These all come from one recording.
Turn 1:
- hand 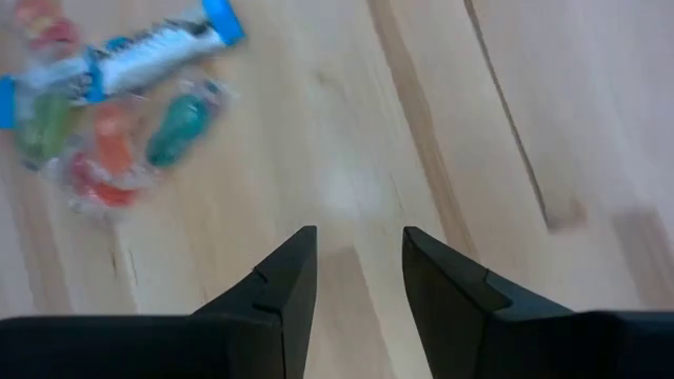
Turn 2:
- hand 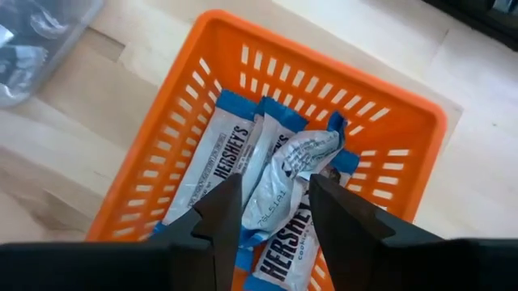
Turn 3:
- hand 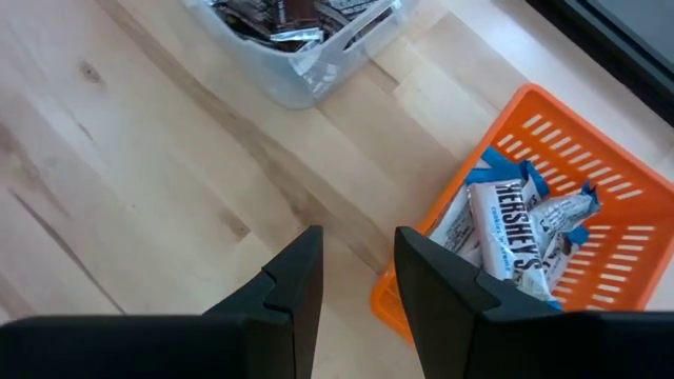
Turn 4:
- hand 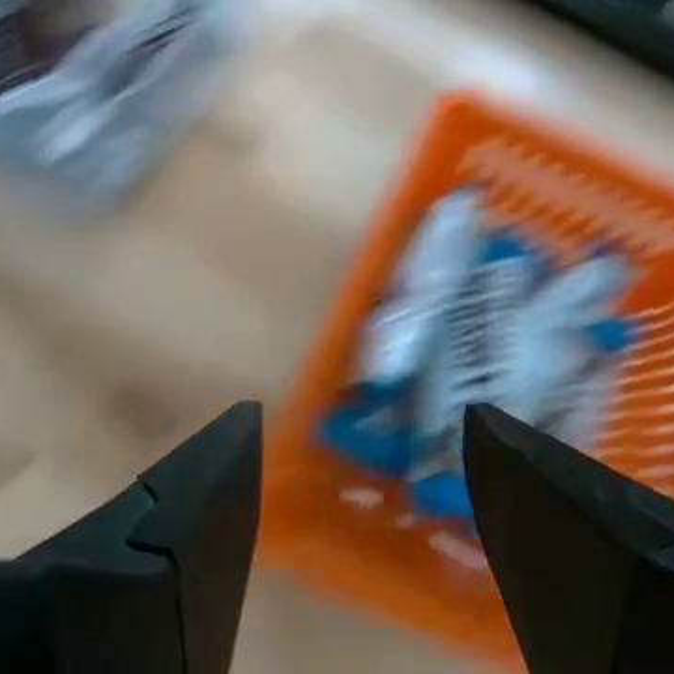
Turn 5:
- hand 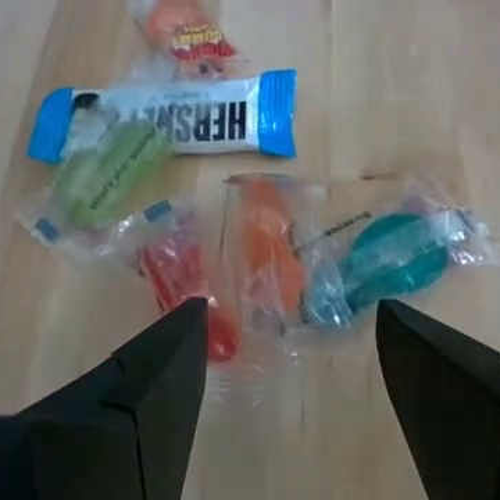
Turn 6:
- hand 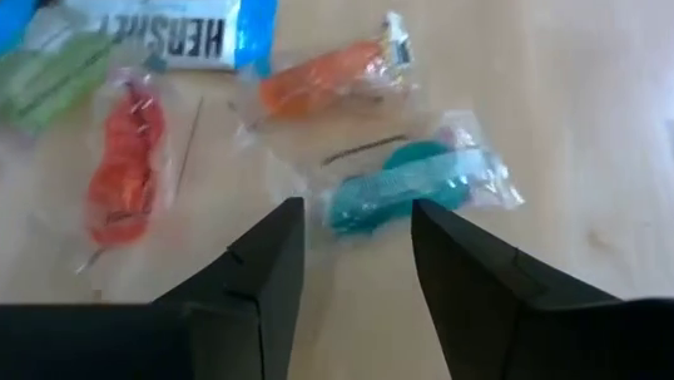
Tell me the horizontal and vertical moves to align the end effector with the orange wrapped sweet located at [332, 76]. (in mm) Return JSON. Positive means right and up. {"right_mm": -10, "up_mm": 33}
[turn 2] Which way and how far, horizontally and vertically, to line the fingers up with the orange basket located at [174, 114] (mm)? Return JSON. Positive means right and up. {"right_mm": -48, "up_mm": 27}
